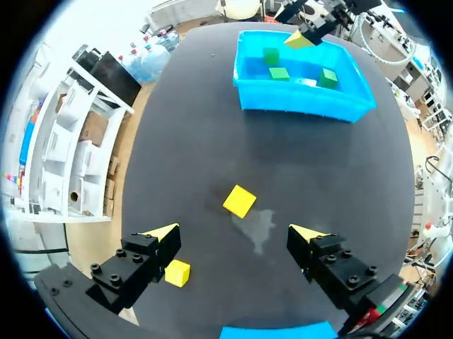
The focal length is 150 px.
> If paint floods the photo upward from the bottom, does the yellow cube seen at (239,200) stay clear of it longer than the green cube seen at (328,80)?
no
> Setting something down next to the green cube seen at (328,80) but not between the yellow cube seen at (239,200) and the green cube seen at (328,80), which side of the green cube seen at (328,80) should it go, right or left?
right
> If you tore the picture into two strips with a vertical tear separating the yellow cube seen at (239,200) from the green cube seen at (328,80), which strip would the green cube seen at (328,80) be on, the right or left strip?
right
